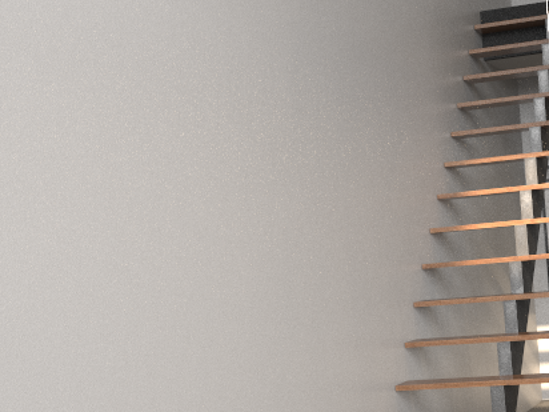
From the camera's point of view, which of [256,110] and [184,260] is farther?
[256,110]

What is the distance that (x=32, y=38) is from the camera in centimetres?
371

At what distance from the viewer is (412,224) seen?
7.07 meters

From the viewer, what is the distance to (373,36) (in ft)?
22.1

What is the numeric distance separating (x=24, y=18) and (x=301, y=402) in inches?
90.1

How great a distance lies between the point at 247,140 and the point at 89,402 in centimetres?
164

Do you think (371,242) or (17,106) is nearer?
(17,106)

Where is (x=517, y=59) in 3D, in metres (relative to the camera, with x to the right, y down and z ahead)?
(1.93, -1.16, 9.29)

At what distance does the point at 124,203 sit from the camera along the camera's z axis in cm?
407

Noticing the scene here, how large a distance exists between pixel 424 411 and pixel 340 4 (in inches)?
95.8

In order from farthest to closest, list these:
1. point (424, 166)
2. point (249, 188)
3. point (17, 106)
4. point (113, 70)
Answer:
point (424, 166), point (249, 188), point (113, 70), point (17, 106)

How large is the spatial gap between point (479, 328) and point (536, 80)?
9.58ft

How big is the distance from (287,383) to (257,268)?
0.55m

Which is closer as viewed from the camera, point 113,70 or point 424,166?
point 113,70

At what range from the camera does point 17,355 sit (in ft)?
11.3

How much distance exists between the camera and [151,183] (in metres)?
4.25

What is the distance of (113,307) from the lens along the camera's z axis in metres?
3.93

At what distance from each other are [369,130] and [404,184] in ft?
2.04

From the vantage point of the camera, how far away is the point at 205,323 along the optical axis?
4.50 metres

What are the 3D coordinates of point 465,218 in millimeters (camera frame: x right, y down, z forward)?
(1359, 82, 8264)

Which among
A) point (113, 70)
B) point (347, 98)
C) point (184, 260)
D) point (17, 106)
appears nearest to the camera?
point (17, 106)

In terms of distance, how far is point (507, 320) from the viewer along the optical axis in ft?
22.0

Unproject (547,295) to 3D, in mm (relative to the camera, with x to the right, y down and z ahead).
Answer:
(1568, 508, 6598)
